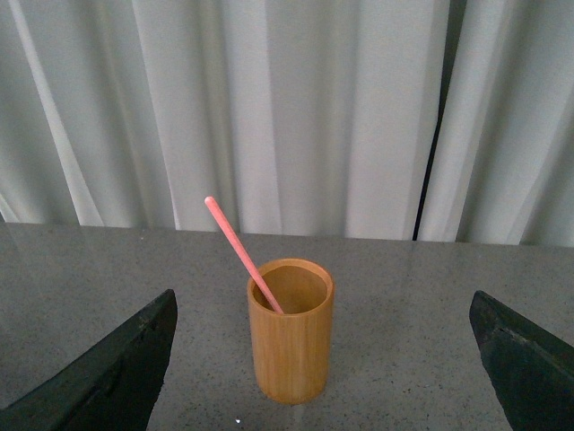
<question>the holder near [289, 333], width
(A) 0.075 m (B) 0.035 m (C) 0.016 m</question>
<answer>(A)</answer>
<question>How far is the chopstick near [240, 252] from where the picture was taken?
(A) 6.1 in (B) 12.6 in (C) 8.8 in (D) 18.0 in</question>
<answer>(B)</answer>
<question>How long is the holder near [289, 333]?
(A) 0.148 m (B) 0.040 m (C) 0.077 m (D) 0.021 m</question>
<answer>(A)</answer>
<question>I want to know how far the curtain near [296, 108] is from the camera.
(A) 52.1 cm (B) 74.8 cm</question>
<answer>(A)</answer>
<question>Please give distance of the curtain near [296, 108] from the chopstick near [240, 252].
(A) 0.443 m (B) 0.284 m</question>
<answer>(B)</answer>
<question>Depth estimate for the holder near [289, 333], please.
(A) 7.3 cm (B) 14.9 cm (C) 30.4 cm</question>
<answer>(C)</answer>
